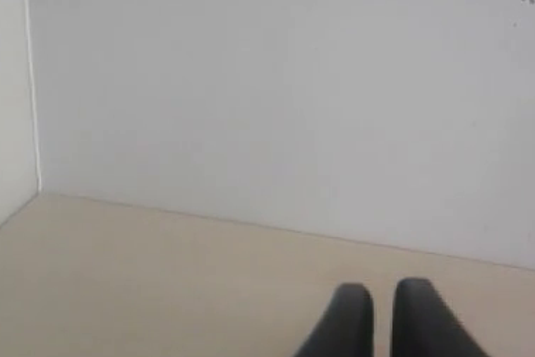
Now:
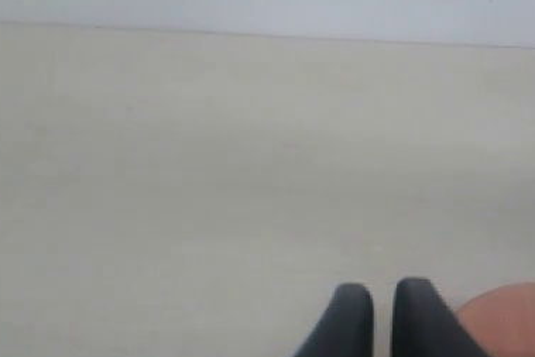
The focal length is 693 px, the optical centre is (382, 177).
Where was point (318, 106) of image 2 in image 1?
hidden
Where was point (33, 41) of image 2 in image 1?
[123, 223]
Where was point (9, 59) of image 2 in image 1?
[106, 240]
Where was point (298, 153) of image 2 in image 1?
hidden
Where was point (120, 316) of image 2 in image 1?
out of view
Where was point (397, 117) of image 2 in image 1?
hidden
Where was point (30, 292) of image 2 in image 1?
out of view
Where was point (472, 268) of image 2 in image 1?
out of view
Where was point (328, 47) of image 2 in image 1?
[354, 249]
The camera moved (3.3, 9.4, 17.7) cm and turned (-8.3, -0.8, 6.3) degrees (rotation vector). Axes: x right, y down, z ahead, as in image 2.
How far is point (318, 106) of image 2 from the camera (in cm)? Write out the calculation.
In image 1: hidden, so can't triangulate
Depth by eye ≈ 57.1 cm
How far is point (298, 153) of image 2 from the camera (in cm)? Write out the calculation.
In image 1: hidden, so can't triangulate
Depth by eye ≈ 51.0 cm
